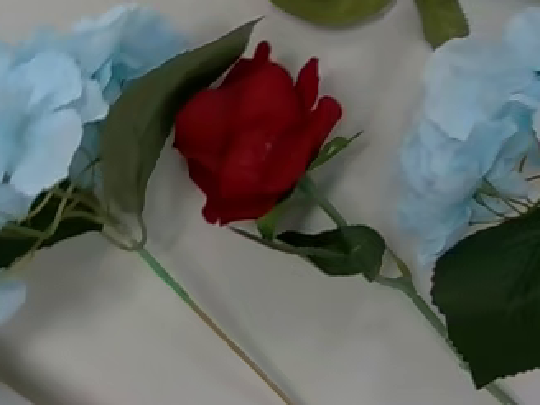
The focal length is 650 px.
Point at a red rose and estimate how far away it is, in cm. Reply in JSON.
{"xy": [247, 142], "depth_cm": 29.3}
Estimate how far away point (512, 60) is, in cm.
30.9
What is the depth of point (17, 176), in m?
0.238
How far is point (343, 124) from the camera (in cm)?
36.1
